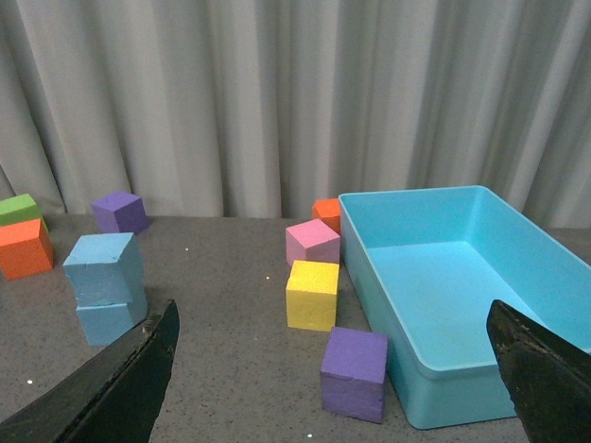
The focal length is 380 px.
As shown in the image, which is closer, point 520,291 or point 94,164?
point 520,291

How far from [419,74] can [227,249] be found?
41.3 cm

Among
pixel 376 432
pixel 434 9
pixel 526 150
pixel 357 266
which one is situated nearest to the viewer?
pixel 376 432

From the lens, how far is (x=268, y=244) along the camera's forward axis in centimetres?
64.4

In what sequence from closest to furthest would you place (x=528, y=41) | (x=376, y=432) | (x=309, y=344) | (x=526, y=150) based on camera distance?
1. (x=376, y=432)
2. (x=309, y=344)
3. (x=528, y=41)
4. (x=526, y=150)

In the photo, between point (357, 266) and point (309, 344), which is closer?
point (309, 344)

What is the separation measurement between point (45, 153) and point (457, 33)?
75.0cm

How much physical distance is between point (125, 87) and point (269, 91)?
9.67 inches

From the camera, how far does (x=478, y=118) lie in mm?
617

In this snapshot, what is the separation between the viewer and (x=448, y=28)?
0.58m

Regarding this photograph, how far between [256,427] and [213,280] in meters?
0.24

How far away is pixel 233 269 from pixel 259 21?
37.2 cm

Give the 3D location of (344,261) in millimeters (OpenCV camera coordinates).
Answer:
(76, 62, 584)

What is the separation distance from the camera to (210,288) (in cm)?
54.1

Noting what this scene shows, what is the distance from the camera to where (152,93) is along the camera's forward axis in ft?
2.00

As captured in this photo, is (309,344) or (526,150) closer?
(309,344)

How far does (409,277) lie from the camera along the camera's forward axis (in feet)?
1.82

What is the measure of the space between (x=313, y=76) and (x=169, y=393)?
504 millimetres

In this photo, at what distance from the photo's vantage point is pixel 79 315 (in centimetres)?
42.4

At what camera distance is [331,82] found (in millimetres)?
606

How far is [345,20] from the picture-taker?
56.6 centimetres

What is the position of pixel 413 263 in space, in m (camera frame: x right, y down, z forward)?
(0.185, 0.065, 0.588)

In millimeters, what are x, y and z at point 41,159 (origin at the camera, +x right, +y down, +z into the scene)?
(-469, -115, 688)
